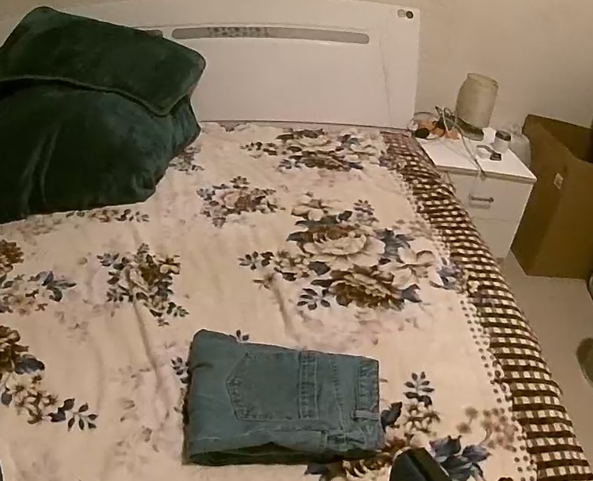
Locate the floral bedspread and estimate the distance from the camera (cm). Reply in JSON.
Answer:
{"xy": [74, 329], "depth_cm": 80.0}

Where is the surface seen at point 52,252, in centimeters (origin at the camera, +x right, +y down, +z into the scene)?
(-55.2, 1.6, 97.8)

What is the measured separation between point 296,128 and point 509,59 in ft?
3.290

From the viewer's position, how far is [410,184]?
137.6 cm

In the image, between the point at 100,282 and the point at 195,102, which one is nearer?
the point at 100,282

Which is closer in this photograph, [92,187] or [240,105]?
[92,187]

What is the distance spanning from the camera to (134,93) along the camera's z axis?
1.276 metres

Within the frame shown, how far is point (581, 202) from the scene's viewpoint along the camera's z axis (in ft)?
5.565

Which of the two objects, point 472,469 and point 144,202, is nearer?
point 472,469

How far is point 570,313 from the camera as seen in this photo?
1776 millimetres

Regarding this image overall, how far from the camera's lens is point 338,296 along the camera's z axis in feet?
3.117

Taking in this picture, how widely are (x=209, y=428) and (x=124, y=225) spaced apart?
615mm

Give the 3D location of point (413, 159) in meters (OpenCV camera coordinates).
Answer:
(0.391, -0.271, 1.524)

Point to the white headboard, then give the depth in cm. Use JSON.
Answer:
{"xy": [306, 59], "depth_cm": 161.9}

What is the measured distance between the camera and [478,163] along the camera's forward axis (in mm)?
1677

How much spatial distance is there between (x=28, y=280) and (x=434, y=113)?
162.8 centimetres

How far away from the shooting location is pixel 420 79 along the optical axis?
1.787 metres

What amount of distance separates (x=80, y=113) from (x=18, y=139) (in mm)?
182

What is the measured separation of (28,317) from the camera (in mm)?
807
